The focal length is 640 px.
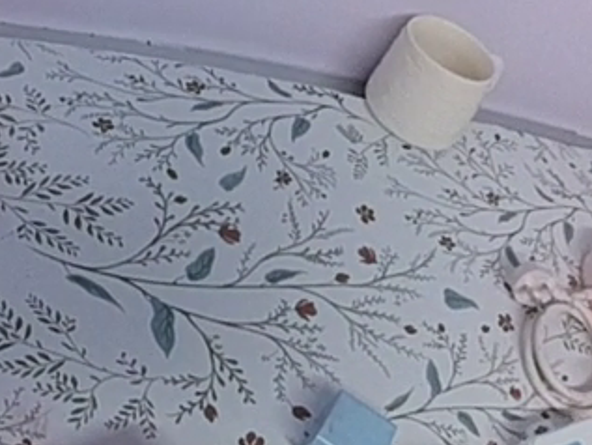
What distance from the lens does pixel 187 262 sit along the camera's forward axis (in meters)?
0.415

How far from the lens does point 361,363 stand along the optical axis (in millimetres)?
418

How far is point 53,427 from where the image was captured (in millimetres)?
319

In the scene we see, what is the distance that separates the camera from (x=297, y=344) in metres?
0.409

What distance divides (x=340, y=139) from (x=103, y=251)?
0.775 ft

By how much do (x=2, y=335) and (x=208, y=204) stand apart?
0.173 meters

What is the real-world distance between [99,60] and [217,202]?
16.4 cm

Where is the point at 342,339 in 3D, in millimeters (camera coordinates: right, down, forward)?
(32, 78, 423)

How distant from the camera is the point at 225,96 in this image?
52.4cm

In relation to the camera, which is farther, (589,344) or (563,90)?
(563,90)

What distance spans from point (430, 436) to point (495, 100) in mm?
407

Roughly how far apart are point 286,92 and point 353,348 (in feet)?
0.796

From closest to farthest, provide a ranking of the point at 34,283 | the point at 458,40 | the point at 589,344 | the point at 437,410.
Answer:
the point at 34,283 → the point at 437,410 → the point at 589,344 → the point at 458,40

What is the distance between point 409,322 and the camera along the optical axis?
45.2 centimetres

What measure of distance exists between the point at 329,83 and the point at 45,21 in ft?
0.880

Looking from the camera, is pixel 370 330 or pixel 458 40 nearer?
pixel 370 330

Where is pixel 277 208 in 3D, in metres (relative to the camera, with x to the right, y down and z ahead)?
(-0.014, -0.010, 0.471)

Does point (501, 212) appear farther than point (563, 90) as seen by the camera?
No

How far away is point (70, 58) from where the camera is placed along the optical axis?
485 millimetres

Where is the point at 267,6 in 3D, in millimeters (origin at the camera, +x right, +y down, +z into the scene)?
(-23, -189, 538)

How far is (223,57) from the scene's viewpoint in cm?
56.0

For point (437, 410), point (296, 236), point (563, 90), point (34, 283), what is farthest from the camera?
point (563, 90)

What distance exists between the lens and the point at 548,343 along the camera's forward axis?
19.34 inches
